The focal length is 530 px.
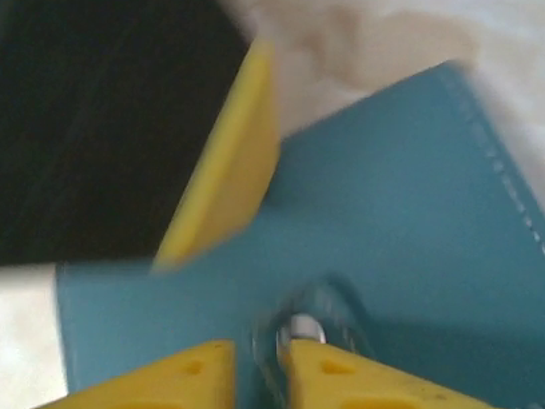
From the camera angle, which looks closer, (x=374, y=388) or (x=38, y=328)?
(x=374, y=388)

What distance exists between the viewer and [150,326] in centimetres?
12.5

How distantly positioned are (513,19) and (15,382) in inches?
6.08

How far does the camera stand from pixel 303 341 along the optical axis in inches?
3.59

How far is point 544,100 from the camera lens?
12.0cm

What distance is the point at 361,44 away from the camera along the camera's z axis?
134 mm

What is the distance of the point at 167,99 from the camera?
7.0 centimetres

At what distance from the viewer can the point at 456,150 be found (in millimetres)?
115

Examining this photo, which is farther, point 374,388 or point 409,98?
point 409,98

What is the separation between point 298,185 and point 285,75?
0.033m

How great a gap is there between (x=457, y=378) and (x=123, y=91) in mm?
82

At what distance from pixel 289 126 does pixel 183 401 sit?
0.079 metres

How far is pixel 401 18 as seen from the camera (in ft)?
0.435

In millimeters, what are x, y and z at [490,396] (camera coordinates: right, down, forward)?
(41, 36, 103)

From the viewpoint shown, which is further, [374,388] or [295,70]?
[295,70]

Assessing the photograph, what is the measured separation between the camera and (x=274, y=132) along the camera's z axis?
9.4cm

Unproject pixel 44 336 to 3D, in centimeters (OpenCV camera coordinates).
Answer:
(-5.9, 3.4, 13.6)

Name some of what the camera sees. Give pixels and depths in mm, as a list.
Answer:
- metal snap (299, 329): 111 mm
